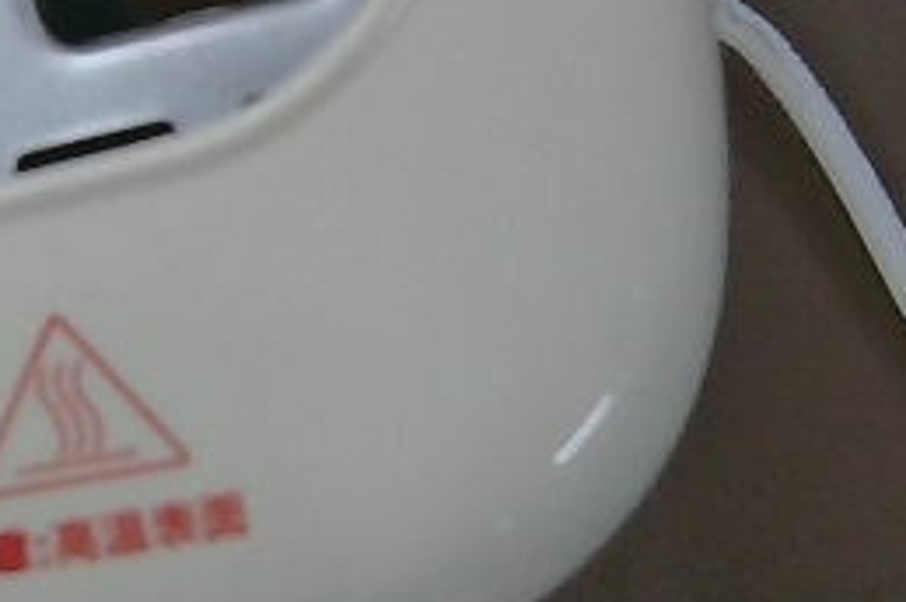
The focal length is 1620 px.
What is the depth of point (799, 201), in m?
0.281
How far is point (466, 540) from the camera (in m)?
0.133
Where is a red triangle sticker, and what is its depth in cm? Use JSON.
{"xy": [71, 428], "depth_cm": 13.1}
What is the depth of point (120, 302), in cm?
13.1
